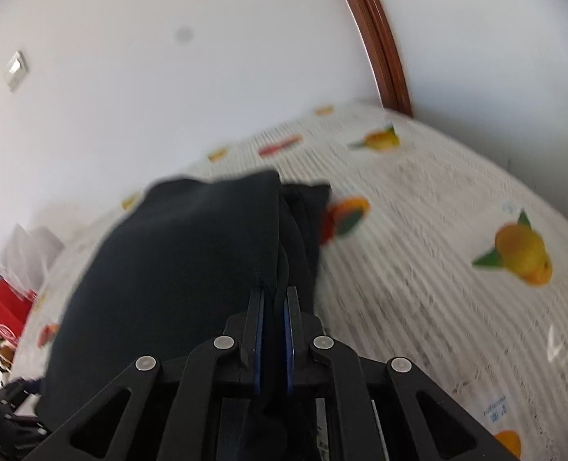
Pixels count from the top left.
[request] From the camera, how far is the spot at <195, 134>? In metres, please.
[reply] It's 0.517 m away.
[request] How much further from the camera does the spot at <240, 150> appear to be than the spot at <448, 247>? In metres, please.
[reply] It's 0.318 m deeper.
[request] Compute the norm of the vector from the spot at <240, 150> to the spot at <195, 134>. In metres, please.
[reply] It's about 0.121 m.
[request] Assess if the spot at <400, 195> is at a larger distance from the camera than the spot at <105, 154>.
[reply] No.
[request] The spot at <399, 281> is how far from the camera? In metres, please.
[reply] 0.175 m from the camera.
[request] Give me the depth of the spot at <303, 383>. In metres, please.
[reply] Depth: 0.062 m.
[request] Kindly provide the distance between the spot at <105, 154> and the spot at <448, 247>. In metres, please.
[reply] Best guess: 0.670 m.
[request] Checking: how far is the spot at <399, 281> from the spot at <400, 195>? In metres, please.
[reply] Close to 0.105 m.
